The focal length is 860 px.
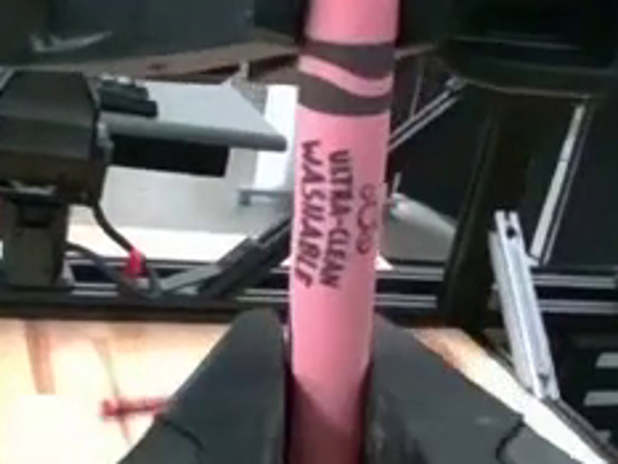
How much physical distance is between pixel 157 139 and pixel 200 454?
0.855m

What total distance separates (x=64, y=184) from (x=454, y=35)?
0.433 m

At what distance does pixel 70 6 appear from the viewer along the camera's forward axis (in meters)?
0.122

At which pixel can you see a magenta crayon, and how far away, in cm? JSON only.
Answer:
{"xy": [330, 115], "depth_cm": 7.9}

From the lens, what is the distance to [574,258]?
9.508ft

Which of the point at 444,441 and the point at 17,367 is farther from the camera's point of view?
the point at 17,367

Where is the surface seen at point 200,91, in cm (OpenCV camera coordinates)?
(-13.8, -17.6, 106.5)

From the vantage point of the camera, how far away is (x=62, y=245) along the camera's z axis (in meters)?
0.597

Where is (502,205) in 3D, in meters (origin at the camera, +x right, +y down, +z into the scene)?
(0.152, -0.022, 0.700)

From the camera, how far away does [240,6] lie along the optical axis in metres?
0.082

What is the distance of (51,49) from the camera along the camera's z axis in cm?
12.5

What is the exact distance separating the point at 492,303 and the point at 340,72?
2.176 ft

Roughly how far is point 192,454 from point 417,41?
1.65 inches

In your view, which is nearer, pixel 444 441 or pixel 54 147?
pixel 444 441

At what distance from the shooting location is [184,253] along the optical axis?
2.406ft

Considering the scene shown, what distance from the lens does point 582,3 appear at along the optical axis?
0.180m

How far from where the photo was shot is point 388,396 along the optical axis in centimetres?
8.5

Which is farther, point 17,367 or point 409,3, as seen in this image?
point 17,367
